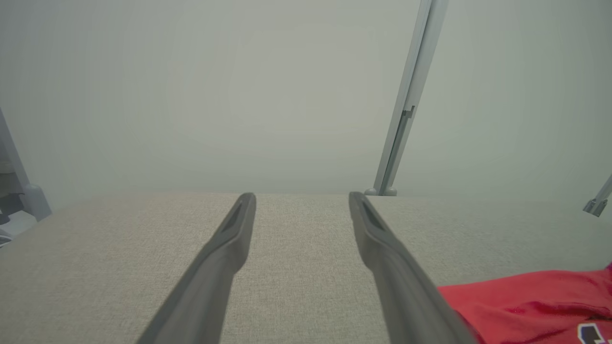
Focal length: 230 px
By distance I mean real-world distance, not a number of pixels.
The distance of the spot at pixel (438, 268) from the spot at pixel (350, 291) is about 4.6 inches.
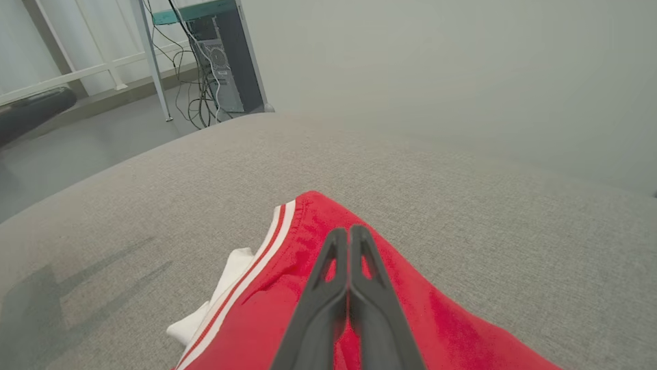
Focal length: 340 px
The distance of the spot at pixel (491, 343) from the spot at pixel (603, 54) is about 20.0 inches.
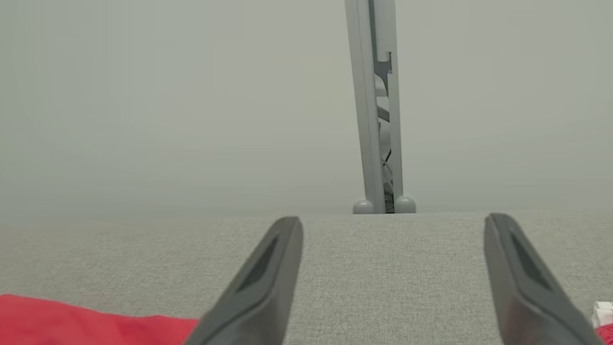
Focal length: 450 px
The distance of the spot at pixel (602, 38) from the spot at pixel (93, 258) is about 29.3 inches.
